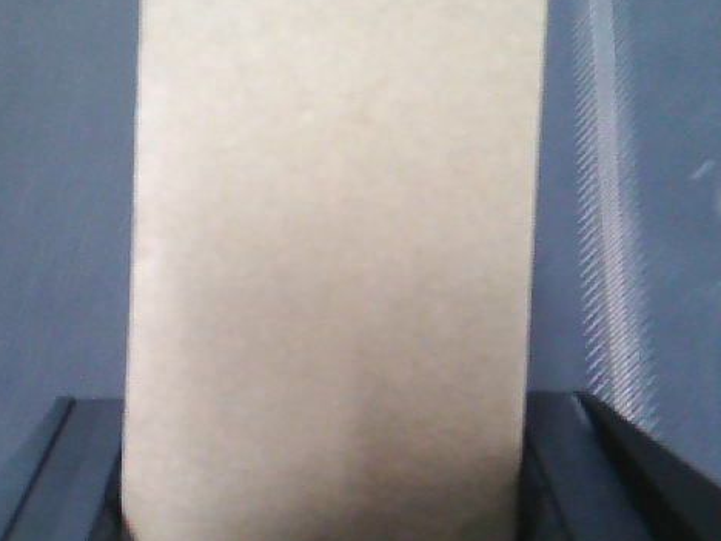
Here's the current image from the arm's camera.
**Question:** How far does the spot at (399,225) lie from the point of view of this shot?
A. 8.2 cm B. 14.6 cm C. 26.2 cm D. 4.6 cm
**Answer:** A

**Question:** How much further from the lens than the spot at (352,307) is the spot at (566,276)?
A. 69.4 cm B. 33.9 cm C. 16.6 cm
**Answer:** B

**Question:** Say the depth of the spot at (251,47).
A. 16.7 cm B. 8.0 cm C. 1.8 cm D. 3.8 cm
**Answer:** B

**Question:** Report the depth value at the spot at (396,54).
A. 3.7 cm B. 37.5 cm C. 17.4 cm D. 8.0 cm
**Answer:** D

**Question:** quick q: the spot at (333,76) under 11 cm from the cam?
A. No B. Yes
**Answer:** B

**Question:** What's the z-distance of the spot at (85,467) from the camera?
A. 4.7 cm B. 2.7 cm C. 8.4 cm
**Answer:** C

